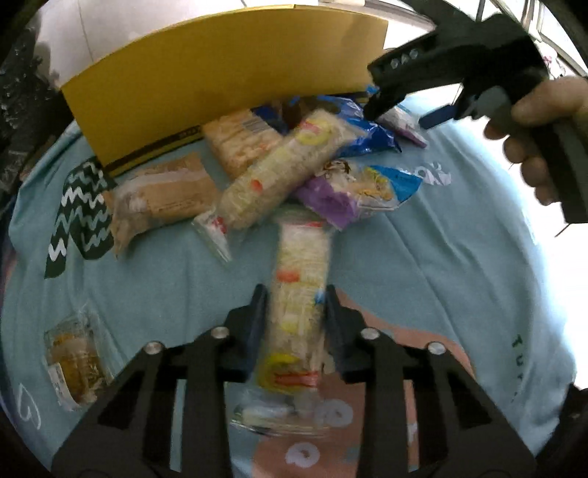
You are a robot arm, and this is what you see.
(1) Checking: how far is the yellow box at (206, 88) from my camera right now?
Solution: 6.1 in from the camera.
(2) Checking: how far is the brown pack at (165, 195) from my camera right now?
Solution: 5.3 in from the camera.
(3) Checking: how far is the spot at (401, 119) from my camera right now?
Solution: 7.6 in from the camera.
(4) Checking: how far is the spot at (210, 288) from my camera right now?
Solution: 5.0 in from the camera.
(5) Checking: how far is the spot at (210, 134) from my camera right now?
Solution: 6.5 in from the camera.
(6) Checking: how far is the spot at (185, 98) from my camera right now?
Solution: 6.0 in from the camera.
